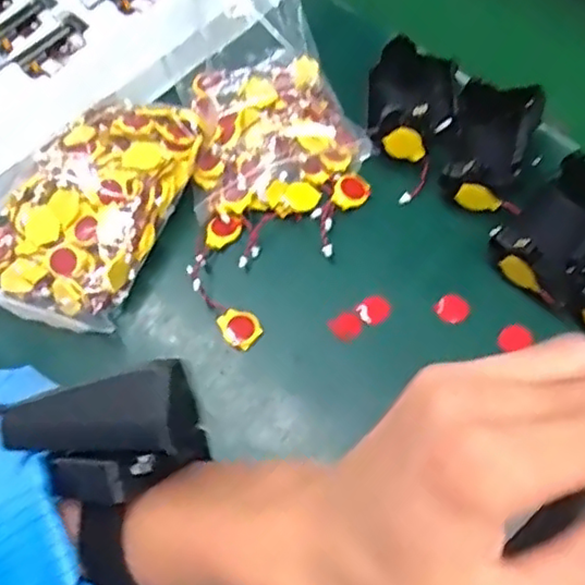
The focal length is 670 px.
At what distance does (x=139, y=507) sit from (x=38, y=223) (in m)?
0.20

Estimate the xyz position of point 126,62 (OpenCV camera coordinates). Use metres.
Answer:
(-0.106, -0.148, 0.440)

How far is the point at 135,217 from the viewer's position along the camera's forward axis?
38.8 cm

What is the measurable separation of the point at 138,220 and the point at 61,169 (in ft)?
0.18

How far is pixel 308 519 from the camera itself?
0.735ft

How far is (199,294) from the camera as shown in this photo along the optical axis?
15.04 inches

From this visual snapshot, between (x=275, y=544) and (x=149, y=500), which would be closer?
(x=275, y=544)

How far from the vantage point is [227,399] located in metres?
0.35

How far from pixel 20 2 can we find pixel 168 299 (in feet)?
0.83

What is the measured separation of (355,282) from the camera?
372 mm

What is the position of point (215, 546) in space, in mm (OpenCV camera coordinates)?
(-27, 90, 239)

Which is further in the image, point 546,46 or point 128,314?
point 546,46

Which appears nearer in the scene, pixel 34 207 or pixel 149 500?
pixel 149 500

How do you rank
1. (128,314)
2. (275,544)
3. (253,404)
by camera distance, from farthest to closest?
(128,314), (253,404), (275,544)

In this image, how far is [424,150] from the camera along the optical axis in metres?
0.40

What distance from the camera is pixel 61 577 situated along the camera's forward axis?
0.24 m

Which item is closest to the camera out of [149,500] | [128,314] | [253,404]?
[149,500]

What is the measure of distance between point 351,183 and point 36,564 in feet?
0.84

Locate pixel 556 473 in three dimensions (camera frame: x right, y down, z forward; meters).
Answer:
(0.071, 0.049, 0.178)

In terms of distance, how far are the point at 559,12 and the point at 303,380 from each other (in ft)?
3.91

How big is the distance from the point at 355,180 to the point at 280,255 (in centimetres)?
6.5

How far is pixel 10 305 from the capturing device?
1.287 feet

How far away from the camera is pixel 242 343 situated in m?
0.36
